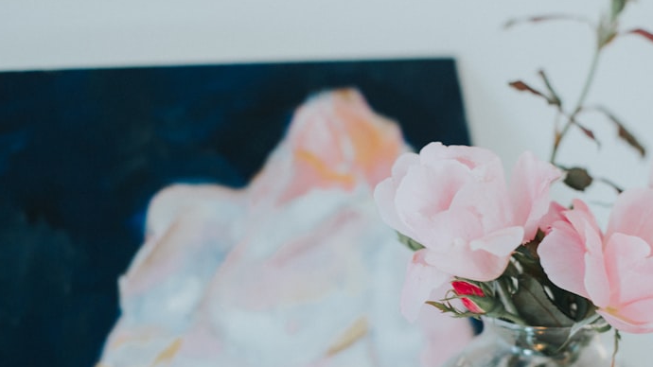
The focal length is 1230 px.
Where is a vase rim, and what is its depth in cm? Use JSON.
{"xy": [537, 327], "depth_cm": 51.3}
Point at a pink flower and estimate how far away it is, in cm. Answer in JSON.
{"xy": [643, 267], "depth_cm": 45.4}
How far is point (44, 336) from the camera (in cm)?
52.5
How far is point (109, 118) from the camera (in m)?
0.55
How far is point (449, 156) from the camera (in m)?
0.46
